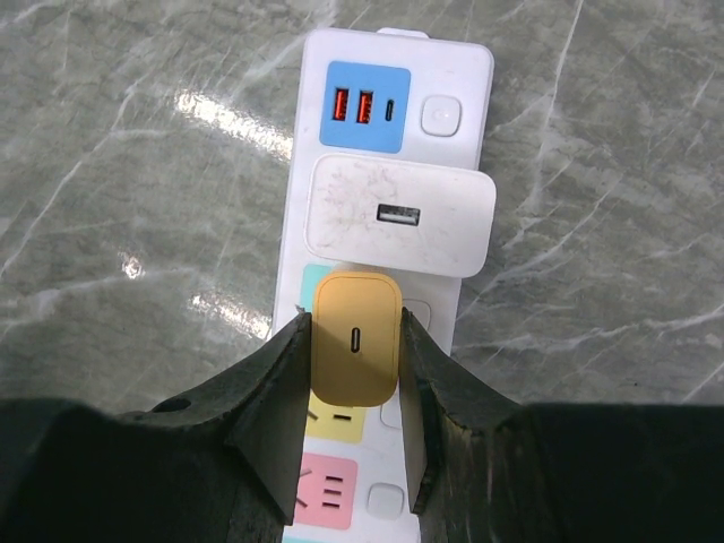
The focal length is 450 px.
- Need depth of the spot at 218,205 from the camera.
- About 219 millimetres.
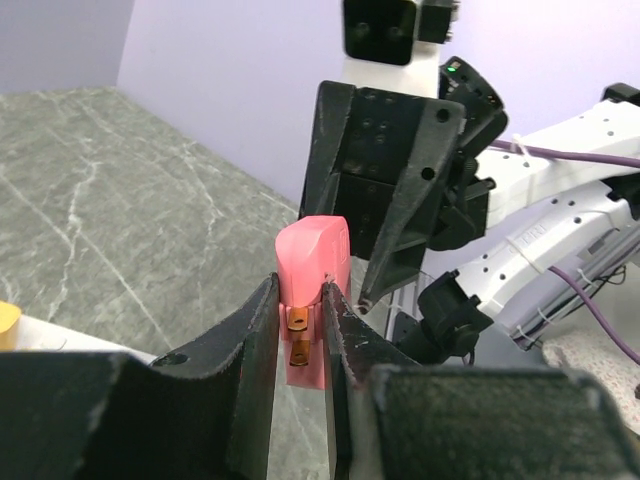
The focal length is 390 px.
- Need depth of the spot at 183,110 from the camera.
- About 811 millimetres.
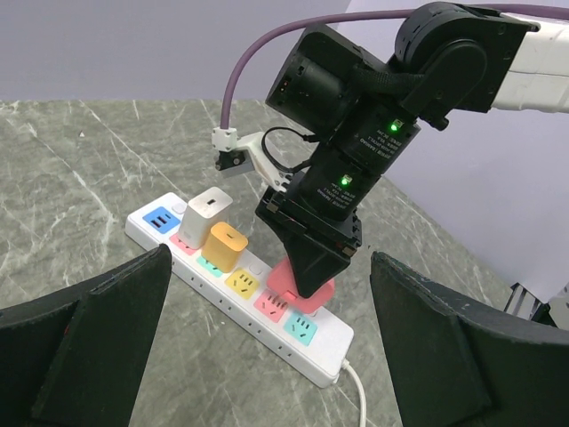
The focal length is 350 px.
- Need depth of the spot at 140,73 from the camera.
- About 615 millimetres.
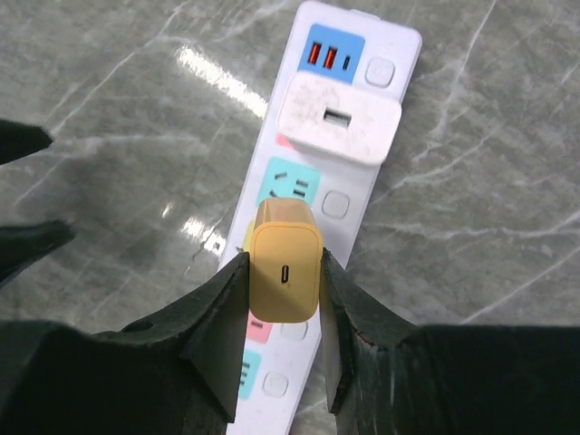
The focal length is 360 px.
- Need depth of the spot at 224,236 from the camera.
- About 262 millimetres.
